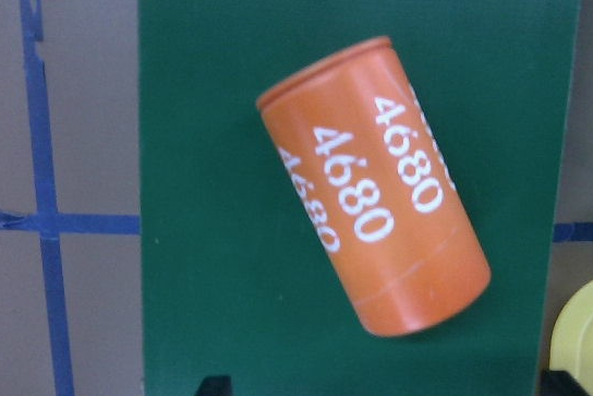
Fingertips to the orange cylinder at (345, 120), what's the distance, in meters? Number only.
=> 0.083
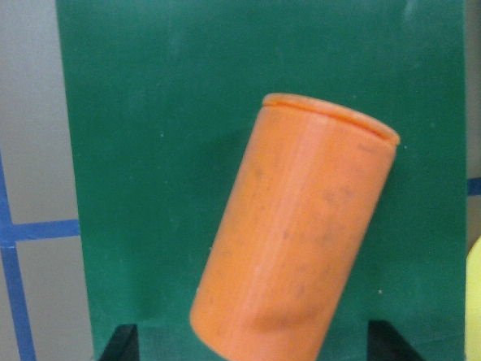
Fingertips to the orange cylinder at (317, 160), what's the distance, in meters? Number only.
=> 0.085
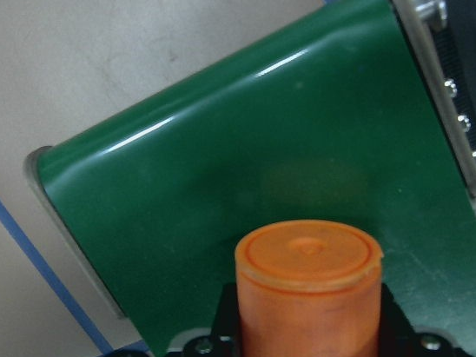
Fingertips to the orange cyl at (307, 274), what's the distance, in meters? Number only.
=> 0.050
